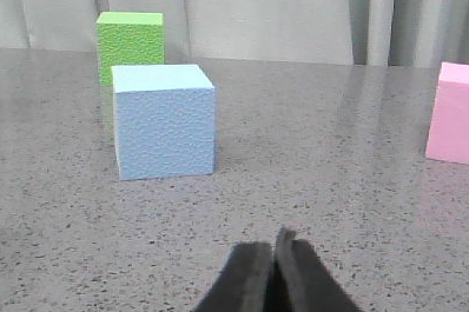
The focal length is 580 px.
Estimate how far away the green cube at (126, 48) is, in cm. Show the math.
True size ~ 6.1 cm
Edge pixels: (97, 48), (164, 48)
Size in pixels = 164 - 97 = 67 px
Distance = focal length * true size / size in pixels = 580 * 6.1 / 67 = 52.8 cm
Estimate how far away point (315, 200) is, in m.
0.353
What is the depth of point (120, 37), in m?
0.541
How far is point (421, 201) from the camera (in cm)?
36.0
